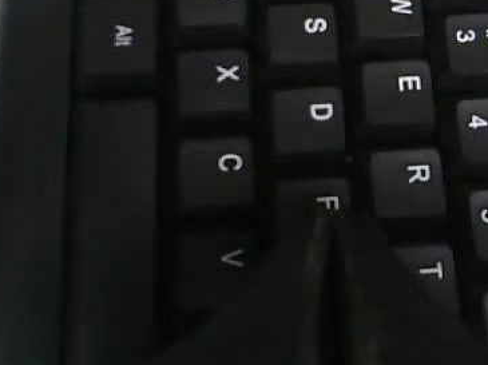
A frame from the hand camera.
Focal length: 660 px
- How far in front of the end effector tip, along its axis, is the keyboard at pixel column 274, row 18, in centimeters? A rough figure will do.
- 4cm ahead.
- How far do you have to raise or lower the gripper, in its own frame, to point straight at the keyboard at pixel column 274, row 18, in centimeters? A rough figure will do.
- Go 4cm up.
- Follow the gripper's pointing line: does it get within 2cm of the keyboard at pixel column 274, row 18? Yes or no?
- No.
